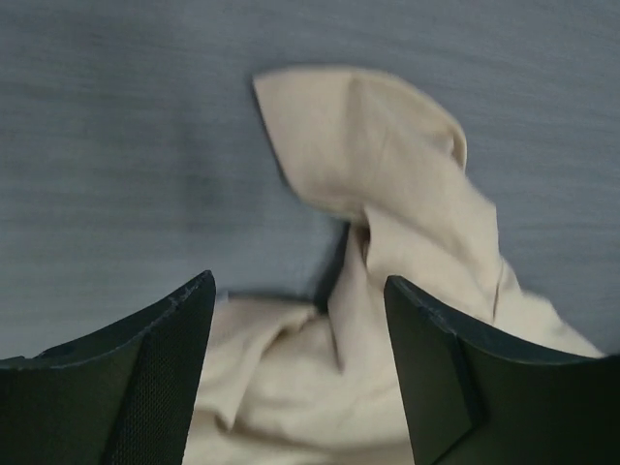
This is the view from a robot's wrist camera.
Operator: Range to the spot at [443, 283]?
Robot: 8.9 inches.
Operator: Range to the spot at [310, 416]?
Robot: 8.9 inches.
Operator: Range to the spot at [385, 126]?
Robot: 8.3 inches.
